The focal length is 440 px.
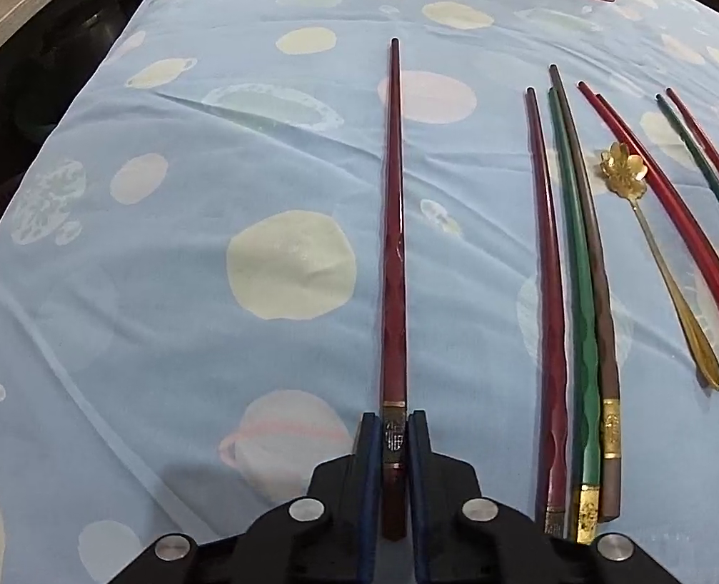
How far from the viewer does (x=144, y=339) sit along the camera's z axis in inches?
5.46

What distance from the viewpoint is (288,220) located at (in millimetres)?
161

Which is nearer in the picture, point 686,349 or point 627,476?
point 627,476

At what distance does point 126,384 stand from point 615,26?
1.316ft

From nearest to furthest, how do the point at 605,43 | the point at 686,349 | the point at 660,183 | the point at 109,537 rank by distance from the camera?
1. the point at 109,537
2. the point at 686,349
3. the point at 660,183
4. the point at 605,43

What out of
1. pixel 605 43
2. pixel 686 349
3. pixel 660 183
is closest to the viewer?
pixel 686 349

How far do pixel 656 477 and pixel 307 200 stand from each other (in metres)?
0.16

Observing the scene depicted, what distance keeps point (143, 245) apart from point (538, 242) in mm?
153

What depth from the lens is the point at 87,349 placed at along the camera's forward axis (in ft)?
0.45

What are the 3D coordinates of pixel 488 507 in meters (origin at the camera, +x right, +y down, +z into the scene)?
(0.023, 0.038, 0.069)

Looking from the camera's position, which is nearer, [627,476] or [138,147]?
[627,476]

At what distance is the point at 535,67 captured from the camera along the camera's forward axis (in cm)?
21.9

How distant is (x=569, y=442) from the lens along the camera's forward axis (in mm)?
121

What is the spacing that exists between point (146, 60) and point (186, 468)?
9.53 inches

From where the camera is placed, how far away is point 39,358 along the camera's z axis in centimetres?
13.5

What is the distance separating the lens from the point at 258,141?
0.600ft

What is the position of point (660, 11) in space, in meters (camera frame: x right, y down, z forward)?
(0.305, -0.303, 0.309)

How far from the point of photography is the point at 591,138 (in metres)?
0.19

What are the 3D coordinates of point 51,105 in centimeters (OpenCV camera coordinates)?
(-42.6, -25.7, 45.1)

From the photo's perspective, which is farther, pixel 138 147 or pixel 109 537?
pixel 138 147

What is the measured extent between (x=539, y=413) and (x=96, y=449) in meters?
0.14

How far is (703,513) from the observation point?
0.10m

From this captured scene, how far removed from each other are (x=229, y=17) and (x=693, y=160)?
12.02 inches
